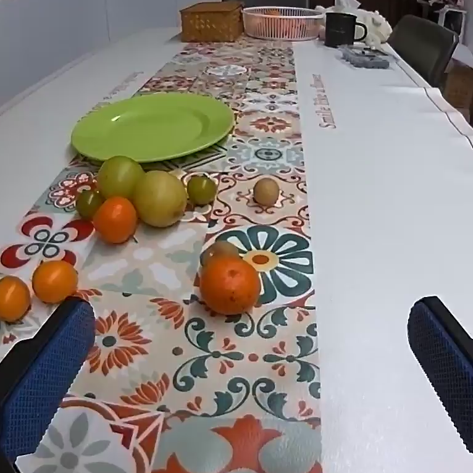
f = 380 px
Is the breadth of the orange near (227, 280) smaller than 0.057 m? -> Yes
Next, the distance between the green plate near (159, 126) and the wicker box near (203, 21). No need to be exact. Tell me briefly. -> Close to 0.62 m.
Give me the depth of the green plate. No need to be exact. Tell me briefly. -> I'd say 0.52 m.
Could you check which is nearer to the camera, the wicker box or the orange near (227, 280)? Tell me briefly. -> The orange is closer.
